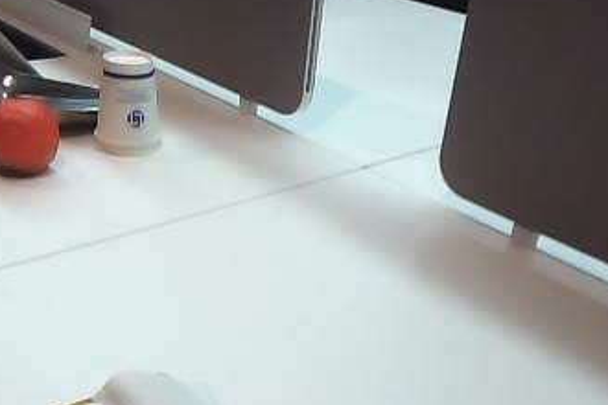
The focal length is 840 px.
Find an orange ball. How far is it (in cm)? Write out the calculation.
Pixel: (21, 129)
Edges: (20, 98), (20, 173)
Apparent size = 173 - 98 = 75 px
True size ≈ 7.2 cm
Distance from the camera = focal length · true size / apparent size = 840 · 7.2 / 75 = 80.6 cm
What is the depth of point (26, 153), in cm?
81.0
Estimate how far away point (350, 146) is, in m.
0.95
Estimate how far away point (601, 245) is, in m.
0.69
